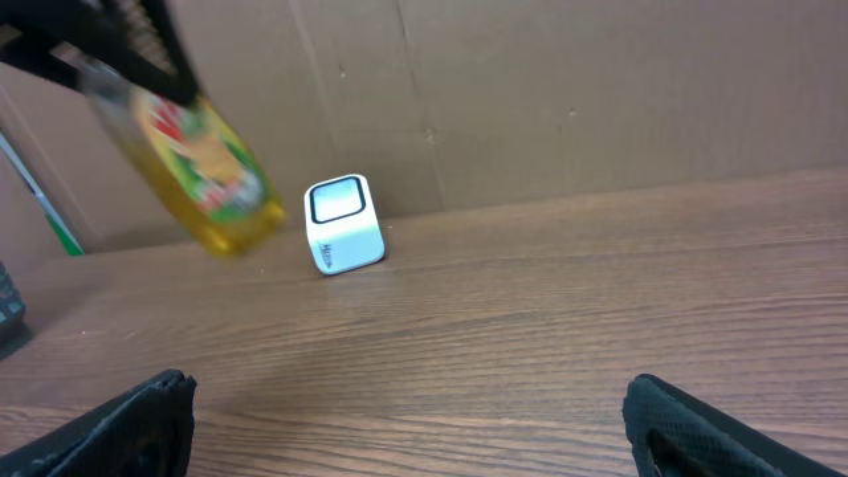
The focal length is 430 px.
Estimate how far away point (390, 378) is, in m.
0.364
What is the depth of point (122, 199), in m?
0.836
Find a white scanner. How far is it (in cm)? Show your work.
Position in the image: (343, 227)
Edge pixels: (307, 234), (377, 214)
Size in pixels = sqrt((377 - 307)^2 + (234 - 214)^2) = 73 px
Actual size ≈ 9.1 cm
Depth = focal length * actual size / size in pixels = 430 * 9.1 / 73 = 53.6 cm
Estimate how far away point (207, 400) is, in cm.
39.1
